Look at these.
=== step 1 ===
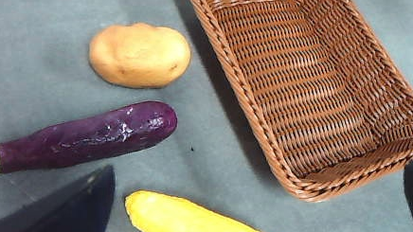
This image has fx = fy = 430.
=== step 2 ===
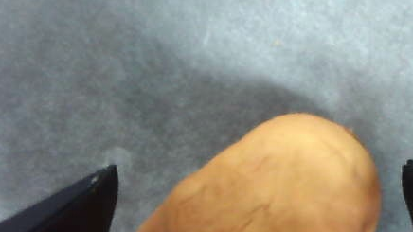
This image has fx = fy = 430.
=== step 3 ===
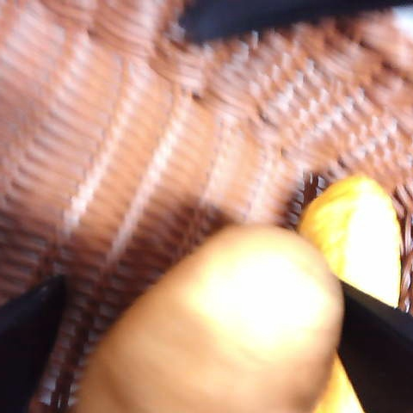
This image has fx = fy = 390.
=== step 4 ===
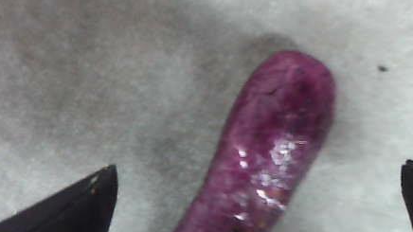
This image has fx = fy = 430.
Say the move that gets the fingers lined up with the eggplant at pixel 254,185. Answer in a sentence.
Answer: I'd say 0.002 meters to the left and 0.018 meters down.
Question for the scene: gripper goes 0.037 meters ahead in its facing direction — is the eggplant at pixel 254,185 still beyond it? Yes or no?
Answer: No
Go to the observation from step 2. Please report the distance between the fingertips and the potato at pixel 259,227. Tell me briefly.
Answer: 0.020 meters from the fingertips.
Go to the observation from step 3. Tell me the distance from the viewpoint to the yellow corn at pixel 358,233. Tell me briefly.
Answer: Approximately 0.138 meters.
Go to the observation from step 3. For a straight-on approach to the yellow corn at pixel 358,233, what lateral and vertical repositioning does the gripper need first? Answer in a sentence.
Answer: Jog 0.058 meters to the right and 0.015 meters up.
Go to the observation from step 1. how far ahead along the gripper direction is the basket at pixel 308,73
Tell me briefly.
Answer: Close to 0.371 meters.
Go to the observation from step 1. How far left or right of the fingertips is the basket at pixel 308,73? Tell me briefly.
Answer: Should be 0.056 meters to the right.
